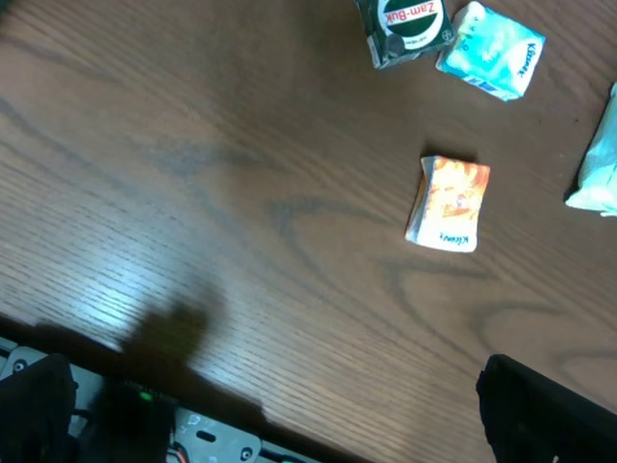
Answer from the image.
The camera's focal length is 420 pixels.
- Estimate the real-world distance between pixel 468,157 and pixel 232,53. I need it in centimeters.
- about 22.3 centimeters
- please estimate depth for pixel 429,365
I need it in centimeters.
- about 39.2 centimeters
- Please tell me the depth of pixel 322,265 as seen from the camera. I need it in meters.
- about 0.360 meters
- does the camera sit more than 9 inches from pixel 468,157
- yes
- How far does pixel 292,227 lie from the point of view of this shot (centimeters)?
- about 35.1 centimeters
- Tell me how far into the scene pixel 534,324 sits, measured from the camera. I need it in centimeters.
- about 41.7 centimeters
